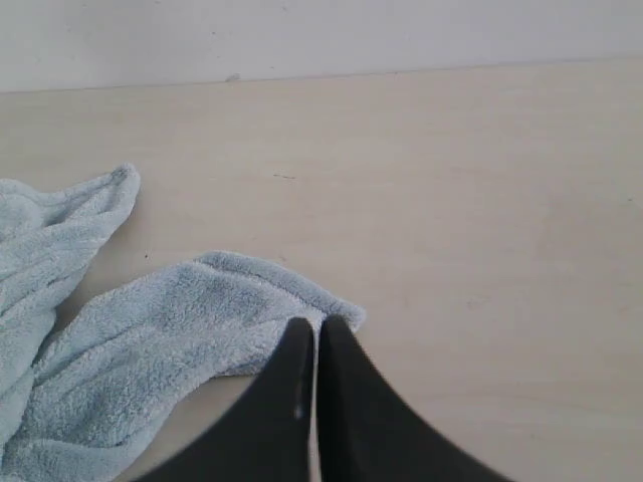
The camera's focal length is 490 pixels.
[request] closer one? the spot at pixel <411, 58> / the spot at pixel <382, 326>
[reply] The spot at pixel <382, 326>.
[request] depth from camera for the towel near <227, 316>
Give it in centimeters. Roughly is fine.
[reply] 32 centimetres, roughly.
[request] Can you tell how far the spot at pixel <228, 116> is from the camera? Give it in centimeters. Roughly is fine.
[reply] It's 60 centimetres away.
[request] Estimate depth: the spot at pixel <407, 94>. Give it in centimeters. Roughly is fine.
[reply] Around 59 centimetres.
[request] Estimate the camera's range to the spot at pixel <277, 108>. Give it in centimeters. Roughly is fine.
[reply] Somewhere near 60 centimetres.
[request] Guess how far the spot at pixel <199, 158> is from the lens. Give it in centimeters. Roughly is fine.
[reply] Around 53 centimetres.
[request] Can you tell how far the spot at pixel <58, 257> is from the camera? Give it in centimeters. Roughly is fine.
[reply] It's about 37 centimetres away.
